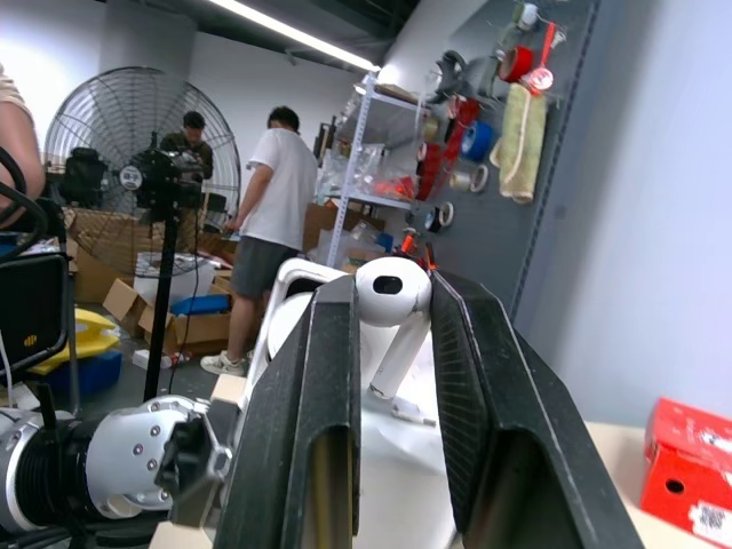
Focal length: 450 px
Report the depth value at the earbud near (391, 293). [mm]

98 mm

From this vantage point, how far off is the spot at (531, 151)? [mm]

972 mm

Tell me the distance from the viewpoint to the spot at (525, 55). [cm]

108.6 cm

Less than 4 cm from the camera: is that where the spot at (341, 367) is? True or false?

false

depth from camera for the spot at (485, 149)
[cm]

120.9 cm

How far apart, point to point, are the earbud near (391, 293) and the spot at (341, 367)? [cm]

3.7 cm

